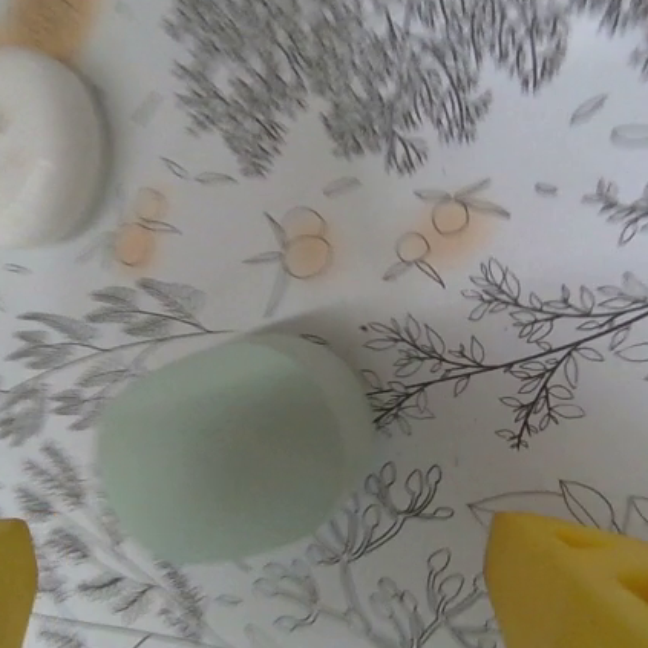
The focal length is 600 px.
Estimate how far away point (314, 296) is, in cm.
12.9
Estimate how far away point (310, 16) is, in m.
0.124
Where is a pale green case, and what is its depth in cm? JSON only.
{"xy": [235, 446], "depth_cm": 11.2}
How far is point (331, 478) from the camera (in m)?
0.106
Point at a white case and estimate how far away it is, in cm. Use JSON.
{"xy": [17, 146], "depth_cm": 14.0}
